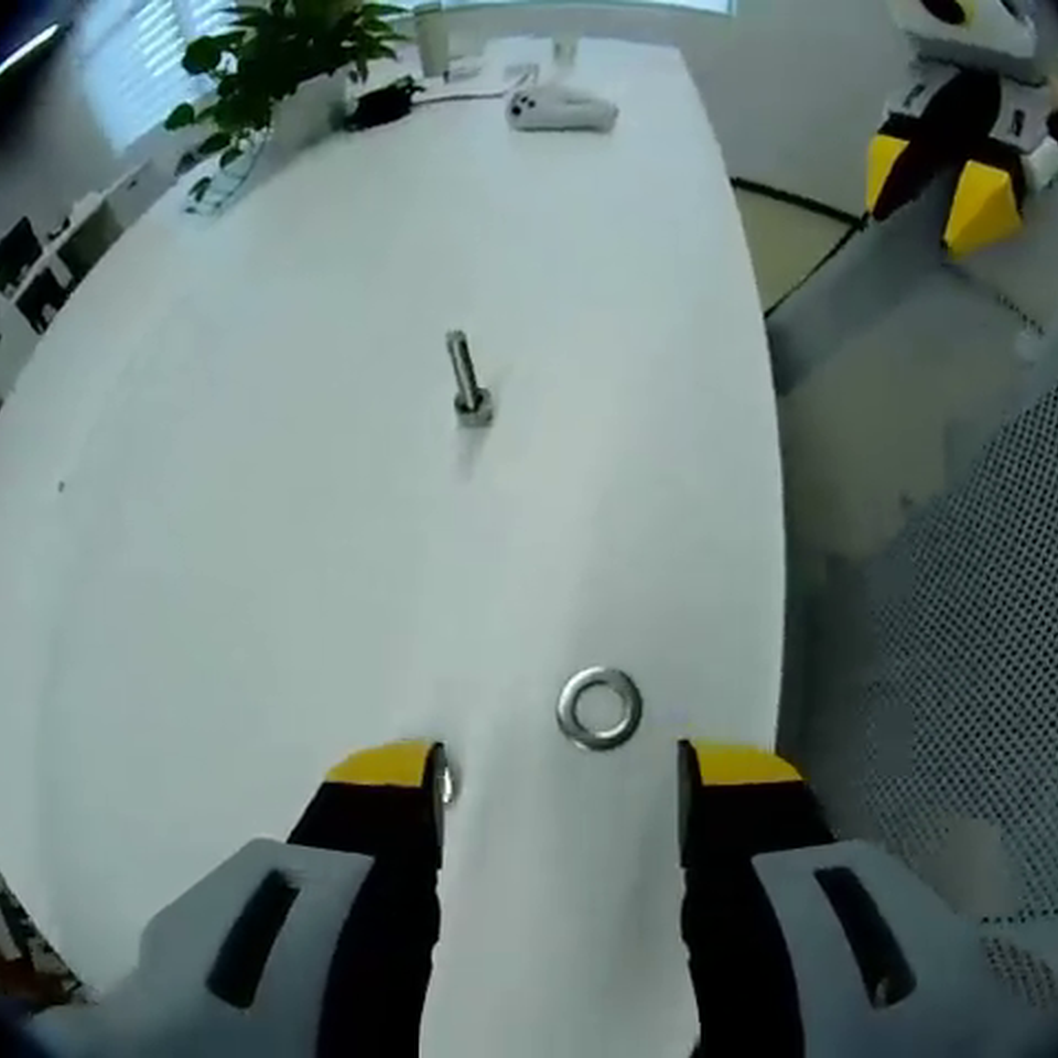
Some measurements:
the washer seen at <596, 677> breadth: 1.4 in.
